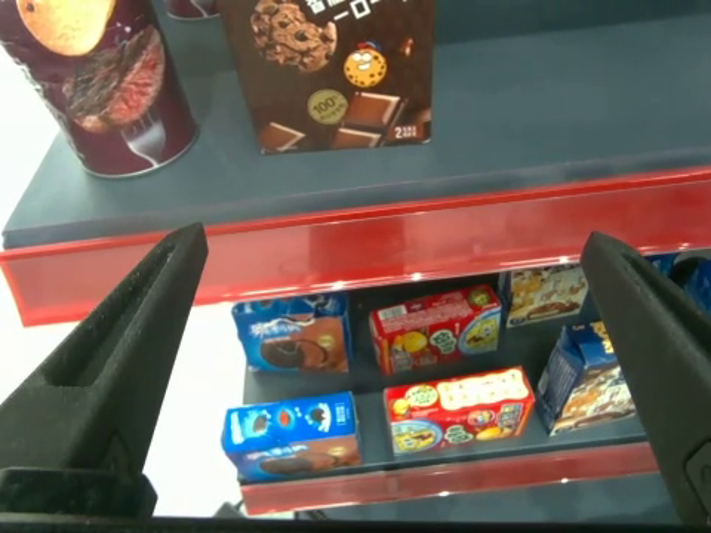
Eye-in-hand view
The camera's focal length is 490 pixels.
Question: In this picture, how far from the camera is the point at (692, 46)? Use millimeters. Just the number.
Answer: 289

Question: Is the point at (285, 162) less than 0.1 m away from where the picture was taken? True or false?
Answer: false

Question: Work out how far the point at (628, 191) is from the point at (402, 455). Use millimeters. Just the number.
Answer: 368

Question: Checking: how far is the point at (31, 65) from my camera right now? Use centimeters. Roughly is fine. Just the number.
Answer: 21

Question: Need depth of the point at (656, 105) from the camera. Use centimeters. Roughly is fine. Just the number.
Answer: 25

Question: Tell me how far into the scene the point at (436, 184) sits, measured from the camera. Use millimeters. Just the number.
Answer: 226

